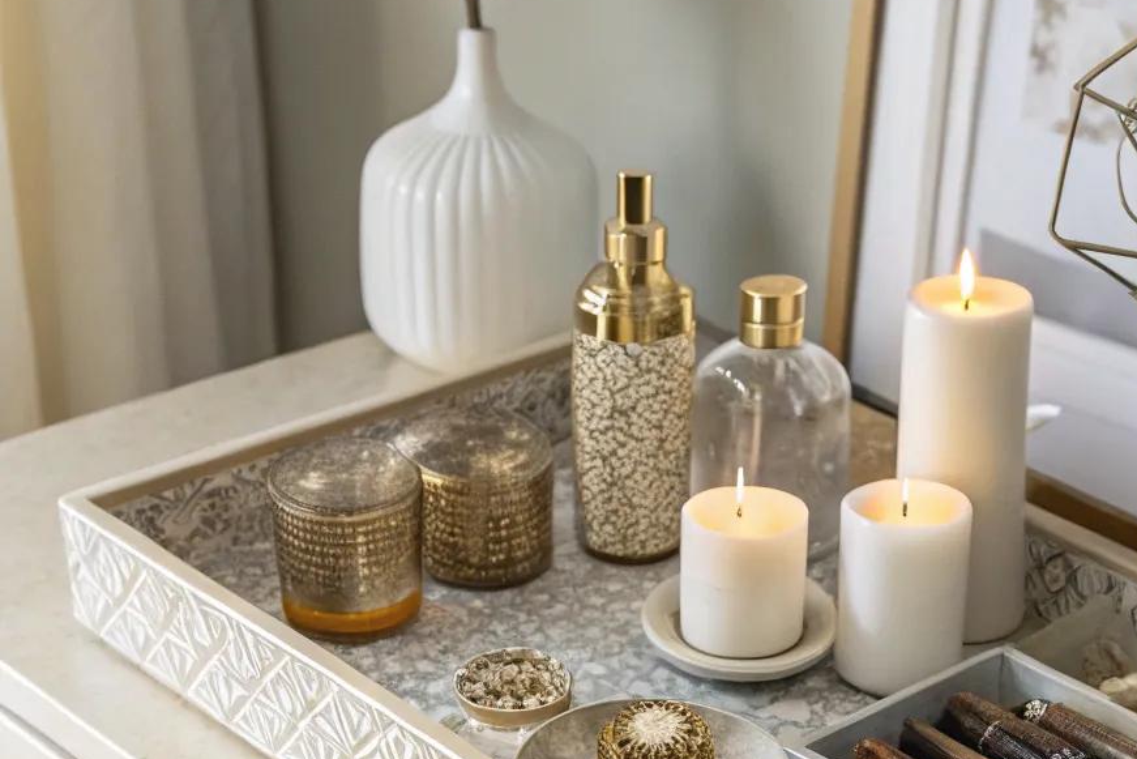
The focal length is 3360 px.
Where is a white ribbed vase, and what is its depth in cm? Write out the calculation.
Location: (474, 222)
Edges: (453, 367), (494, 30)
Size in the image = √((494 - 453)² + (367 - 30)²) = 339 px
Physical size ≈ 17.3 cm
Depth = focal length · physical size / size in the image = 3360 · 17.3 / 339 = 171.5 cm
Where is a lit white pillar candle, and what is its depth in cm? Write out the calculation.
Location: (973, 425)
Edges: (965, 252), (996, 634)
Size in the image = √((996 - 965)² + (634 - 252)²) = 383 px
Physical size ≈ 16.6 cm
Depth = focal length · physical size / size in the image = 3360 · 16.6 / 383 = 145.6 cm
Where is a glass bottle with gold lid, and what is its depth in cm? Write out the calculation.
Location: (632, 387)
Edges: (628, 559), (636, 170)
Size in the image = √((636 - 628)² + (559 - 170)²) = 389 px
Physical size ≈ 17.9 cm
Depth = focal length · physical size / size in the image = 3360 · 17.9 / 389 = 154.6 cm
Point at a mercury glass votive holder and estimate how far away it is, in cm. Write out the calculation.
Location: (347, 536)
Edges: (337, 439), (358, 634)
Size in the image = √((358 - 337)² + (634 - 439)²) = 196 px
Physical size ≈ 8.7 cm
Depth = focal length · physical size / size in the image = 3360 · 8.7 / 196 = 149.1 cm
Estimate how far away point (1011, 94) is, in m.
1.578
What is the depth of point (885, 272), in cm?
167.7
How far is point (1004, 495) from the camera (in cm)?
146.8
